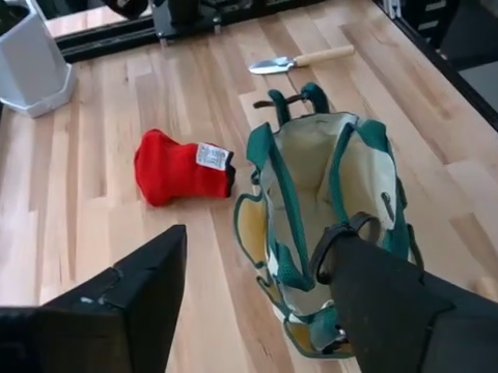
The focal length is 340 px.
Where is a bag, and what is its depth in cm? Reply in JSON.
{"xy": [306, 160], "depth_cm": 32.2}
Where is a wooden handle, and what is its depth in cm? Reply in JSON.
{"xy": [327, 55], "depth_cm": 57.3}
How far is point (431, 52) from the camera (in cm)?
56.0
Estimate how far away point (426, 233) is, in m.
0.39
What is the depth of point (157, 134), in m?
0.44
